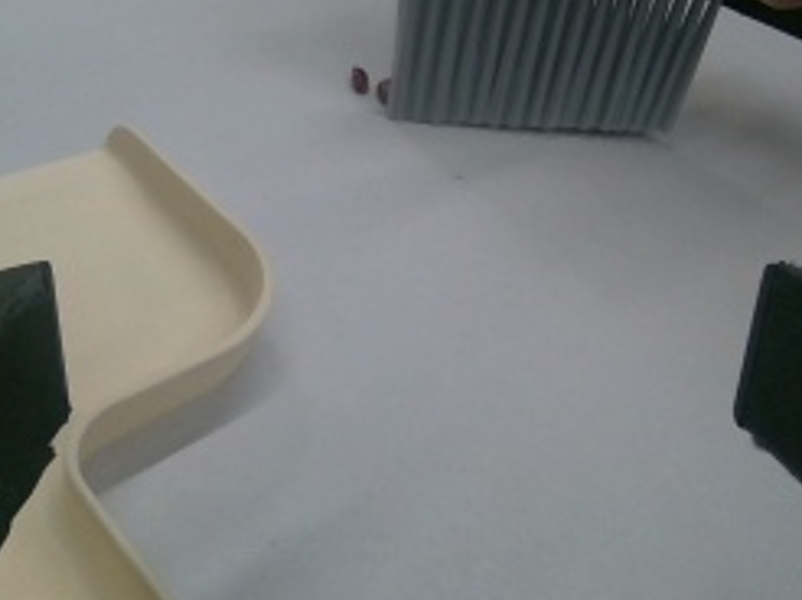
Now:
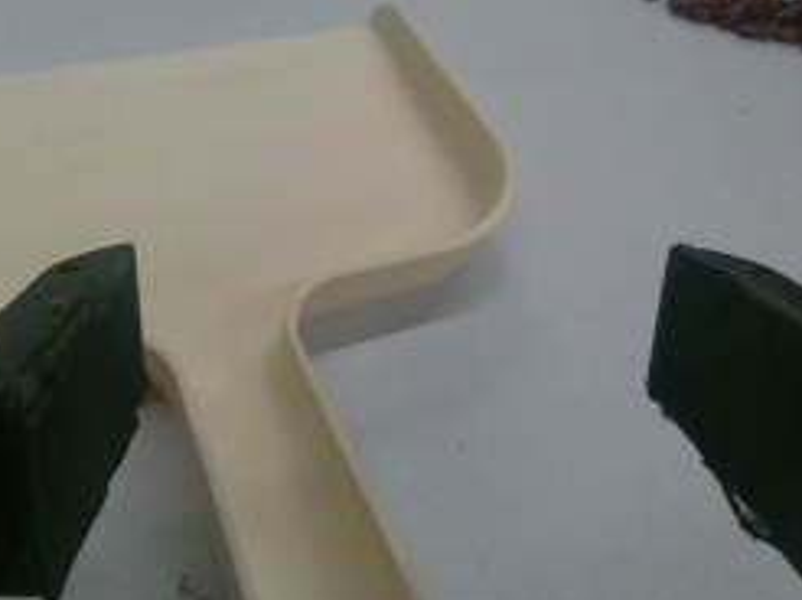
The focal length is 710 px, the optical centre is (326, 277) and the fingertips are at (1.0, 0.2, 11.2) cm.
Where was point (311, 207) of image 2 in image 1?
[75, 337]
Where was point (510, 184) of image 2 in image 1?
[267, 277]
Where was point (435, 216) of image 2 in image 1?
[204, 321]
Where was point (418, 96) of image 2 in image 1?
[166, 208]
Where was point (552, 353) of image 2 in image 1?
[342, 430]
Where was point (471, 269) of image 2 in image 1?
[248, 364]
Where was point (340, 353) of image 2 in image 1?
[130, 483]
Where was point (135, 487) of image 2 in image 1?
out of view
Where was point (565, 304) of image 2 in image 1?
[344, 379]
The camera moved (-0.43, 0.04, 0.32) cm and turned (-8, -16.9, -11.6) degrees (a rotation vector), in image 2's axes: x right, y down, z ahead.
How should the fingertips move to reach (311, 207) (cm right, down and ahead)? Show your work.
Match in image 1: (75, 337)
Lens distortion: small
With the camera's turn undone = (75, 337) rotated by (8, 16.9, 11.6) degrees = (296, 209)
Shift in x = 296 - 311 = -15 px
Pixels from centre = 296 - 326 = -30 px
Depth = (focal length * move right - pixels from centre * move ahead) / shift = (710 * (-0.43) - (-30) * 0.32) / (-15) = (-305.3 - (-9.6)) / (-15) = -295.7 / (-15) = 19.7 cm
Right of the camera = (x - centre x) * depth / focal length = (311 - 326) * 19.7 / 710 = -0.4 cm
Down from the camera = (y - centre y) * depth / focal length = (207 - 277) * 19.7 / 710 = -1.9 cm
Offset = (right, down, depth) - fingertips = (-0.4, -1.9, 19.7) - (1.0, 0.2, 11.2) = (-1.4, -2.1, 8.5) cm
Would the fingertips close on that exact spot? no
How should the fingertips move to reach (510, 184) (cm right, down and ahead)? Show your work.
Match in image 1: (267, 277)
Lens distortion: small
With the camera's turn undone = (267, 277) rotated by (8, 16.9, 11.6) degrees = (490, 186)
Shift in x = 490 - 510 = -20 px
Pixels from centre = 490 - 326 = 164 px
Depth = (focal length * move right - pixels from centre * move ahead) / shift = (710 * (-0.43) - 164 * 0.32) / (-20) = (-305.3 - 52.48) / (-20) = -357.78 / (-20) = 17.9 cm
Right of the camera = (x - centre x) * depth / focal length = (510 - 326) * 17.9 / 710 = 4.6 cm
Down from the camera = (y - centre y) * depth / focal length = (184 - 277) * 17.9 / 710 = -2.3 cm
Offset = (right, down, depth) - fingertips = (4.6, -2.3, 17.9) - (1.0, 0.2, 11.2) = (3.6, -2.5, 6.7) cm
Would the fingertips close on that exact spot? no
